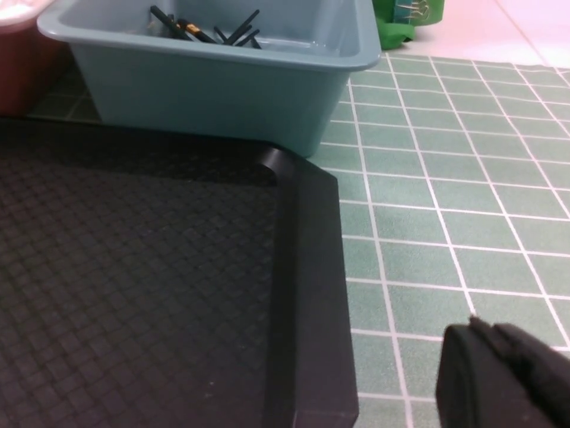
measured depth of the surface at (237, 32) (metres)	0.589
camera depth of the surface at (541, 208) (metres)	0.410
the surface at (241, 357) z distance from camera (metres)	0.272
extra depth of the surface at (469, 63) over the surface at (335, 281) (metres)	0.343
the surface at (541, 208) distance from the surface at (335, 281) (metres)	0.208
